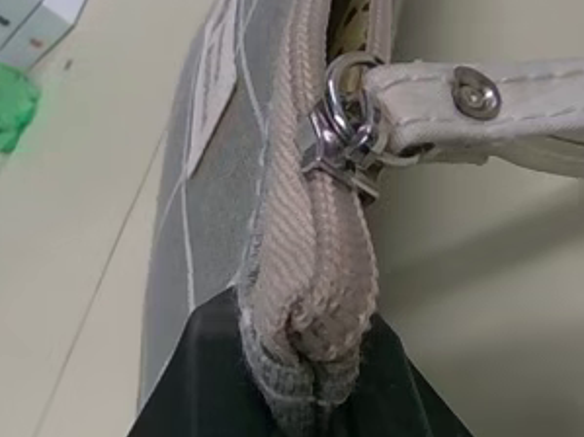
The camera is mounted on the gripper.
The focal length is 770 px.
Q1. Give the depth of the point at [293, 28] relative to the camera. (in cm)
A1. 9.6 cm

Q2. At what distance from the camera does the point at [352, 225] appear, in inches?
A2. 2.9 in

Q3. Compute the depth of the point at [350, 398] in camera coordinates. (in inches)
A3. 2.7 in

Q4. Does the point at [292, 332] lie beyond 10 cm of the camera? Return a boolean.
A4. false

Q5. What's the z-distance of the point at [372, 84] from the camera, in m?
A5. 0.078 m

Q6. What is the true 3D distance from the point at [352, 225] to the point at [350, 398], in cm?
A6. 1.6 cm

